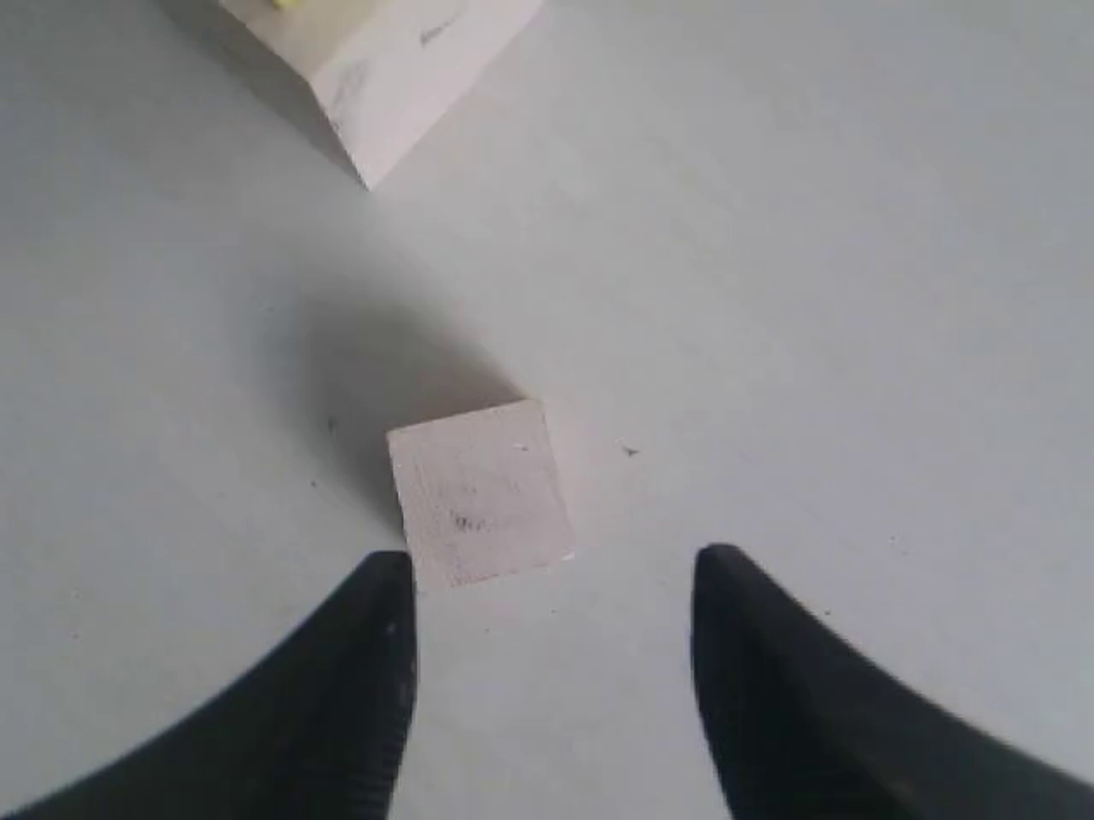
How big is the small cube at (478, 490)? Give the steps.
True size: about 3.9 cm
Edges: (462, 416), (498, 574)
Size in the image = sqrt((498 - 462)^2 + (574 - 416)^2) = 162 px
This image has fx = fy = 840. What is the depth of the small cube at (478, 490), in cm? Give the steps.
Distance from the camera = focal length * true size / size in the image = 840 * 3.9 / 162 = 20.2 cm
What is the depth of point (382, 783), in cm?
10.2
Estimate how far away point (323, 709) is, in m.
0.078
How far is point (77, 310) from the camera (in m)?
0.242
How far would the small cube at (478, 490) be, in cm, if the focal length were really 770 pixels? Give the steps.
Distance from the camera = focal length * true size / size in the image = 770 * 3.9 / 162 = 18.5 cm
